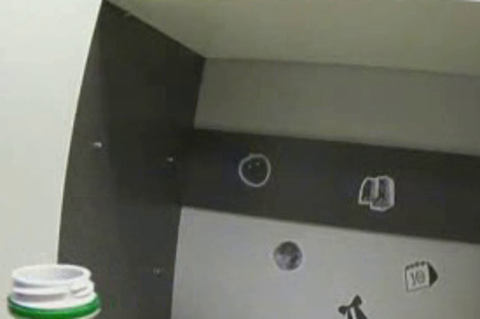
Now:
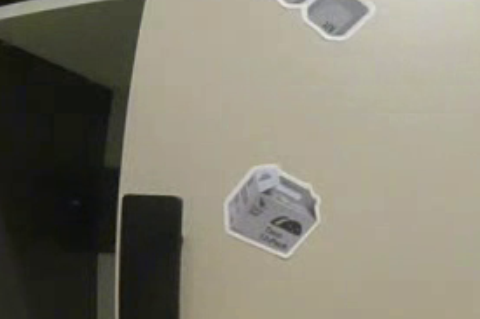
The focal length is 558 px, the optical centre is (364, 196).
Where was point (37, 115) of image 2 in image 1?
[149, 81]
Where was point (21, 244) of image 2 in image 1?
[124, 196]
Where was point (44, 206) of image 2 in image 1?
[145, 163]
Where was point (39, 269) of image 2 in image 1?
[135, 219]
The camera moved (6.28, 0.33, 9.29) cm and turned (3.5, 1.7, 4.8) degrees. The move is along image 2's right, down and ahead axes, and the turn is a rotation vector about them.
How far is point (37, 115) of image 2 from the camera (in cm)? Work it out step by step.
Same point in image 1: (149, 81)
Lens distortion: too large to triangulate
Estimated depth ~ 51.7 cm
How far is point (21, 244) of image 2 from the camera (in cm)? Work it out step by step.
Same point in image 1: (124, 196)
Lens distortion: too large to triangulate
Estimated depth ~ 49.7 cm
